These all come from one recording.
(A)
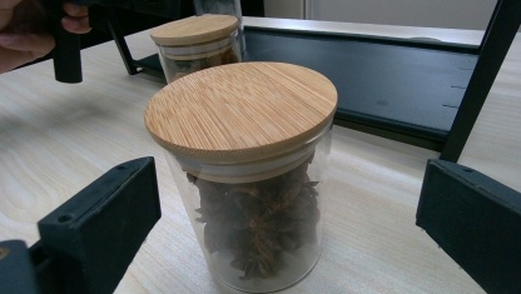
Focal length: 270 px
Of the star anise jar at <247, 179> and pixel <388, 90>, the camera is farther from pixel <388, 90>.
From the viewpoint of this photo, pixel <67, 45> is 0.286 m away.
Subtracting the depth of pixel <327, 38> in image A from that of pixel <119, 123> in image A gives -0.146 m.
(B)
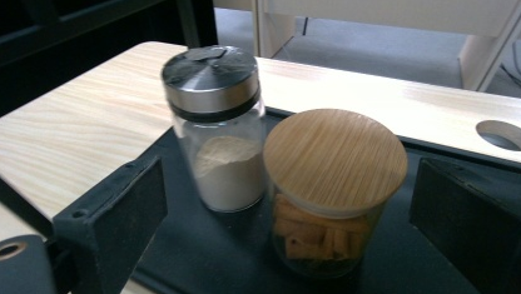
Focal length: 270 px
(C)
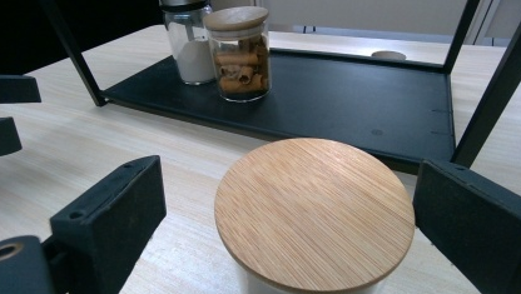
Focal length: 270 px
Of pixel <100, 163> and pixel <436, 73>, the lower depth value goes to pixel <100, 163>.
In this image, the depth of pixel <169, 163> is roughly 0.262 m.
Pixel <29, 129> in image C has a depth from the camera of 0.323 m.
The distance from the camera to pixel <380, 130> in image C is 0.268 m.
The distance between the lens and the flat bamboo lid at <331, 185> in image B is 0.136 m.
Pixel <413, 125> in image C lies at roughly 0.272 m from the camera.
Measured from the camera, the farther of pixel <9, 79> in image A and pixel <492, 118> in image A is pixel <9, 79> in image A.
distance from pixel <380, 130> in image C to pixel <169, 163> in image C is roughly 0.208 m
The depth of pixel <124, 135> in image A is 0.256 m.
